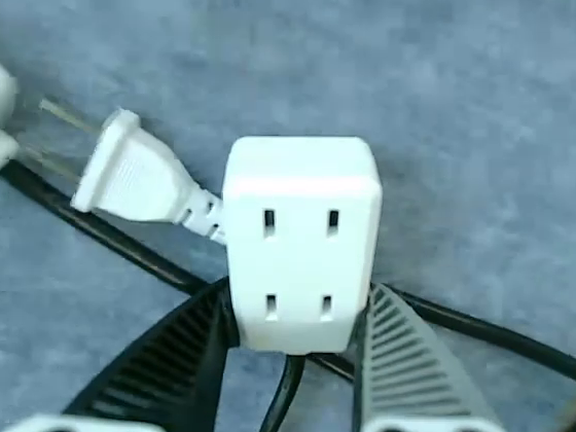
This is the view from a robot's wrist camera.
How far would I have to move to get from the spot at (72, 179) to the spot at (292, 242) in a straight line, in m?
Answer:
0.054 m
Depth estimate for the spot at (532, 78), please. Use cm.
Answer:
9.6 cm
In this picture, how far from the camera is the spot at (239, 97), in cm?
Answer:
9.8 cm
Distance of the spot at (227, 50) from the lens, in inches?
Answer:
3.7 in
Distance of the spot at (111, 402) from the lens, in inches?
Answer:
3.3 in
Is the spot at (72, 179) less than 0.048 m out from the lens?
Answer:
no
